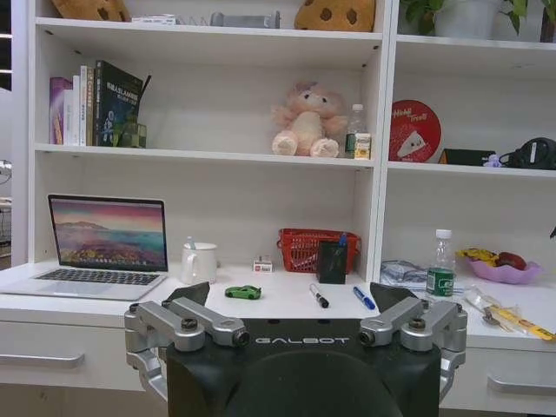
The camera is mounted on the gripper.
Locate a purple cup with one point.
Purple cup not found.
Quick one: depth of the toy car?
76.4cm.
